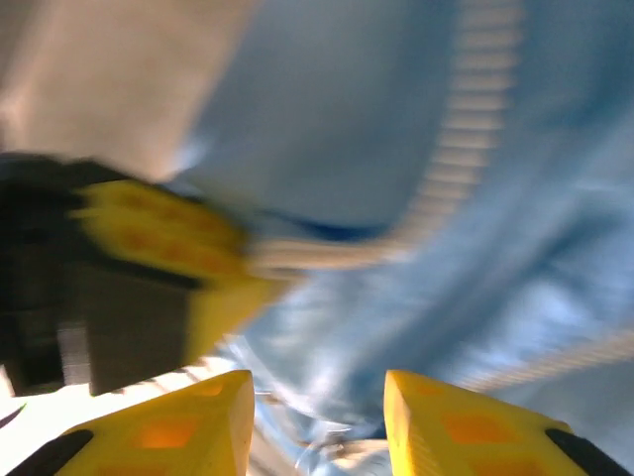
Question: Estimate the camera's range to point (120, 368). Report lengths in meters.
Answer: 0.117 m

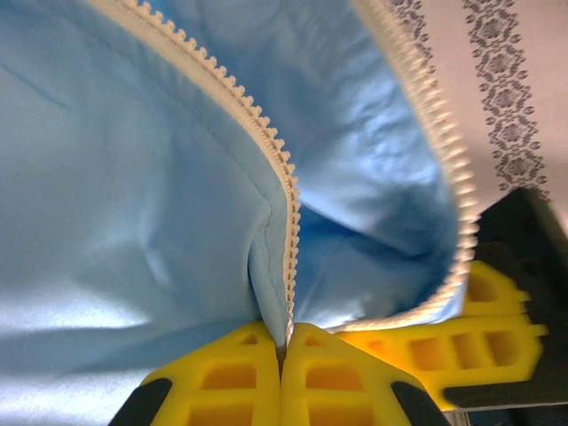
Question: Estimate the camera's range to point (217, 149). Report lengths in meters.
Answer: 0.105 m

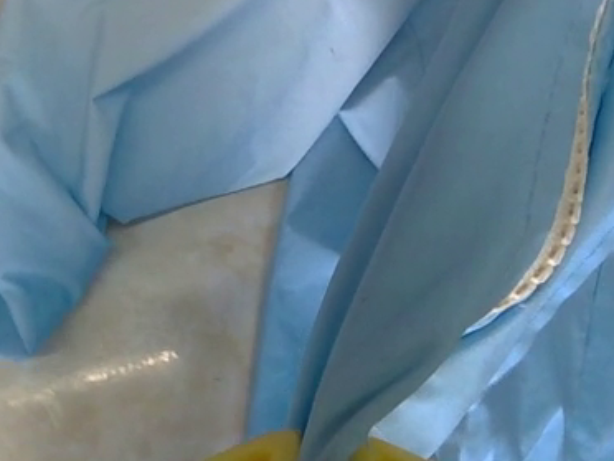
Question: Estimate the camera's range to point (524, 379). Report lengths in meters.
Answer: 0.360 m

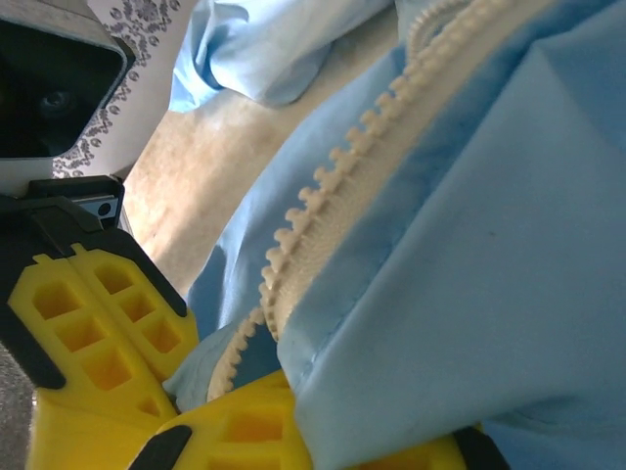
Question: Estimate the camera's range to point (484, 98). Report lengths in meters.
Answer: 0.062 m

